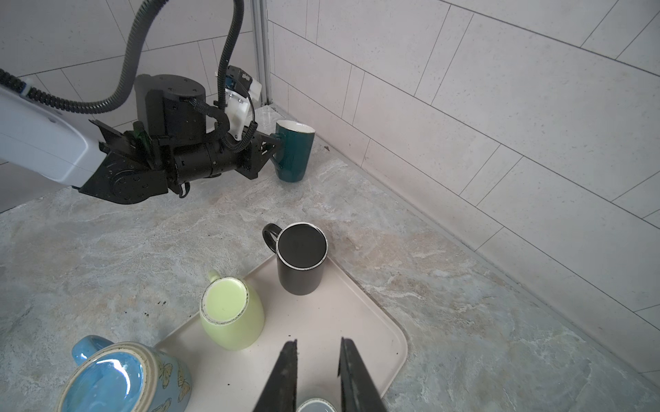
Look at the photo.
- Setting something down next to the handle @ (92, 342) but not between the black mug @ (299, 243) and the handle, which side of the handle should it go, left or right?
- Left
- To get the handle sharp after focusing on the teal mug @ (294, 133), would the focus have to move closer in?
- Yes
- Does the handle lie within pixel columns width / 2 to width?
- No
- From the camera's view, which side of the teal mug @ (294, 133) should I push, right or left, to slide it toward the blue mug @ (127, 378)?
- Right
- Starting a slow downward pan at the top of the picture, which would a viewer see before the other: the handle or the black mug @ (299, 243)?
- The black mug
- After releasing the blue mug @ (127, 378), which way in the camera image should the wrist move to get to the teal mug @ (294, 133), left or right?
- Right
